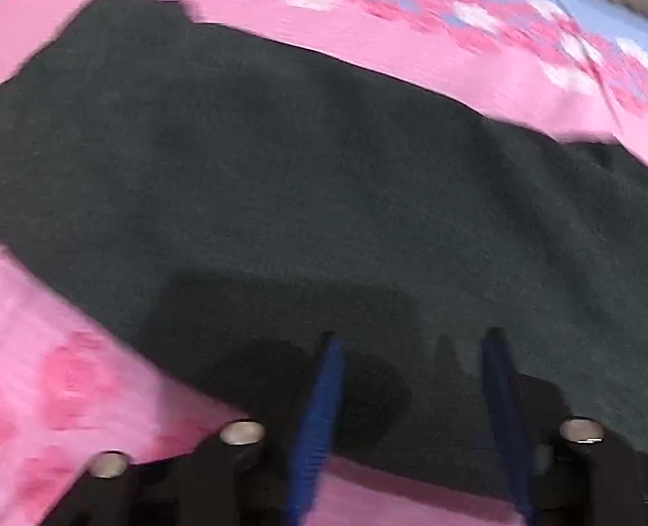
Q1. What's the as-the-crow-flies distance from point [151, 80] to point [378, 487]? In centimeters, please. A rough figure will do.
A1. Approximately 18 cm.

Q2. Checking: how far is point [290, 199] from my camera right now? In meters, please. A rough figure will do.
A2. Approximately 0.17 m.

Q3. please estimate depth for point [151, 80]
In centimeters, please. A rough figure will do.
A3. Approximately 18 cm.

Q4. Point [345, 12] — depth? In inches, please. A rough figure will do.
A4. Approximately 11 in.

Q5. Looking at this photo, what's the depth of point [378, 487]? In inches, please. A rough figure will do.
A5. Approximately 5 in.

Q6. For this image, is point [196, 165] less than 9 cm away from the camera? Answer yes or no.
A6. No.

